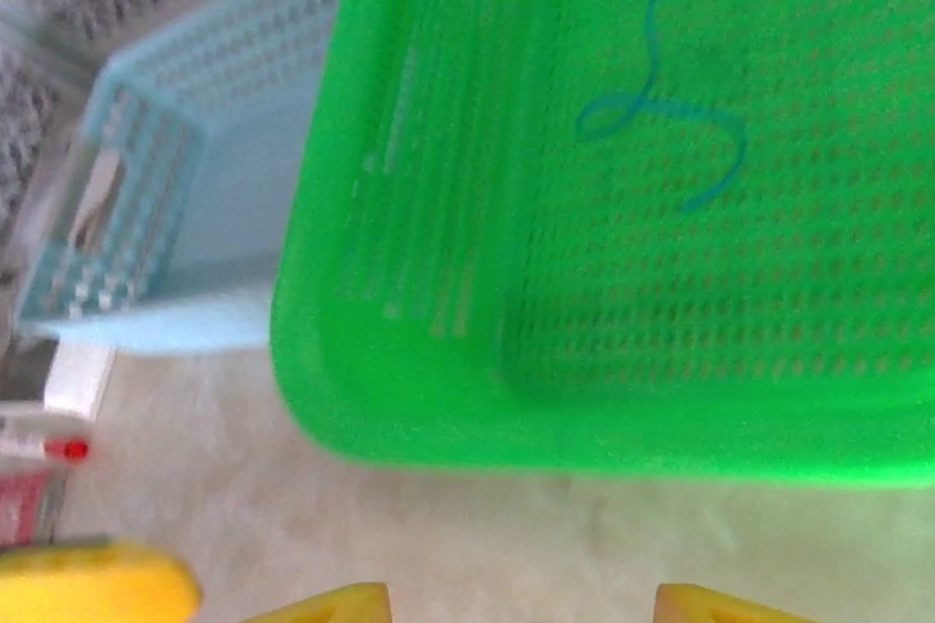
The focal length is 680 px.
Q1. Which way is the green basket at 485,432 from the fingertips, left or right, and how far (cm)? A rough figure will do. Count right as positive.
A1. -1

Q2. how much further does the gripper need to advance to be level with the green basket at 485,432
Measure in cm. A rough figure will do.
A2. 9

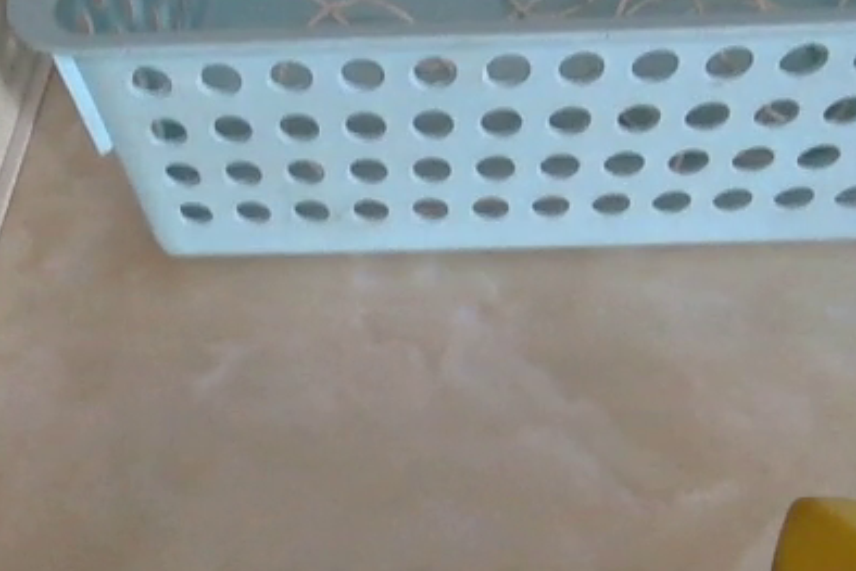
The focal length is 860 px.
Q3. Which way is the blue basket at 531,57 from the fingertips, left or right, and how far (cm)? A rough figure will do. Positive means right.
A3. 4

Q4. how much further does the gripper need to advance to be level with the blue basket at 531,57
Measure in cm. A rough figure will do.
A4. 10

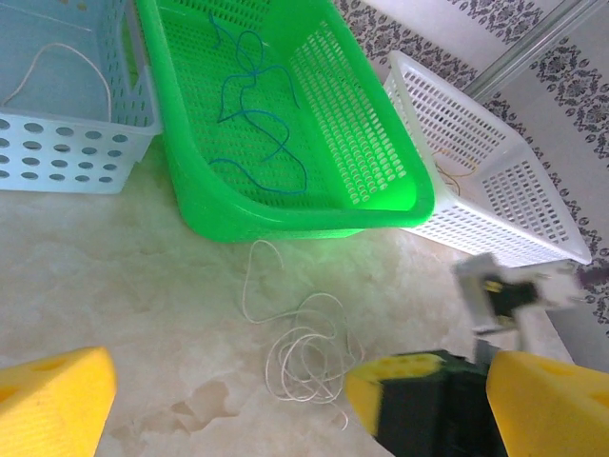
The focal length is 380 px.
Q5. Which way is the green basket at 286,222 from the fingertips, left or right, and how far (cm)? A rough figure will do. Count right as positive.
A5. -1

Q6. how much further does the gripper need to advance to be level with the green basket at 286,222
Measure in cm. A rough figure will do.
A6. 15

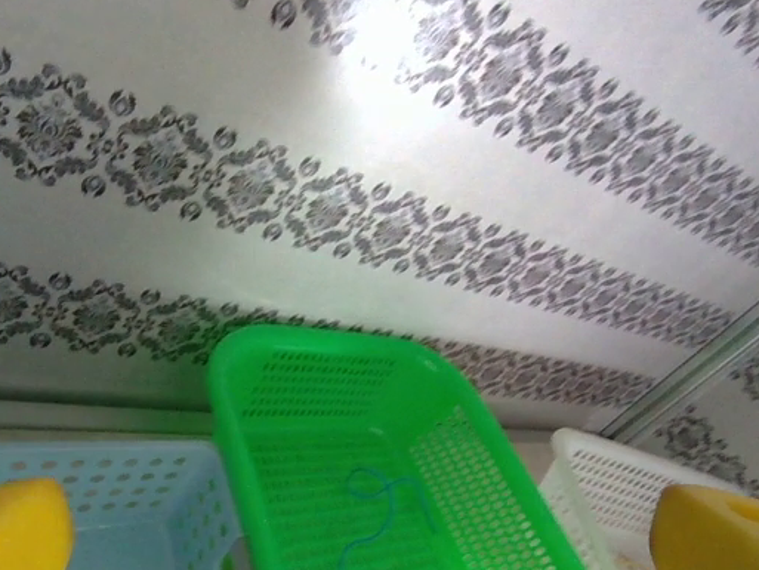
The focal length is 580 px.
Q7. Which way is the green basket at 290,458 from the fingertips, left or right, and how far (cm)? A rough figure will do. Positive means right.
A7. -6

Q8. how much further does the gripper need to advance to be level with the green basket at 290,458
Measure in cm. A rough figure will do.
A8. 32

